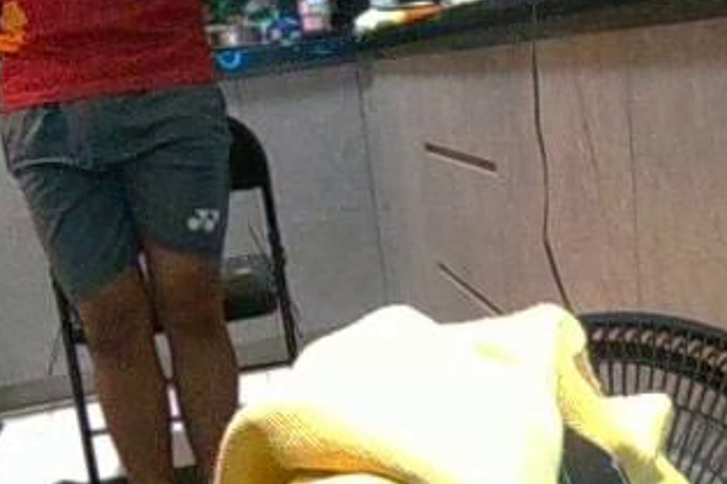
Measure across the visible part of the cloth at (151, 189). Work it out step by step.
True span ≈ 29.1 cm
Edge pixels: (30, 208), (227, 178)
Apparent span = √((227 − 30)² + (208 − 178)²) = 199 px
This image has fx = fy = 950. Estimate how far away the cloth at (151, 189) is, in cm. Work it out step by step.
Distance from the camera = focal length × true span ÷ apparent span = 950 × 29.1 ÷ 199 = 138.9 cm
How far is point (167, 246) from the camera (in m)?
1.424
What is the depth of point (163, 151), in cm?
138.6
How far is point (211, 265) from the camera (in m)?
1.456
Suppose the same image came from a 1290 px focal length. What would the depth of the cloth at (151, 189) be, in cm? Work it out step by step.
Distance from the camera = focal length × true span ÷ apparent span = 1290 × 29.1 ÷ 199 = 188.6 cm
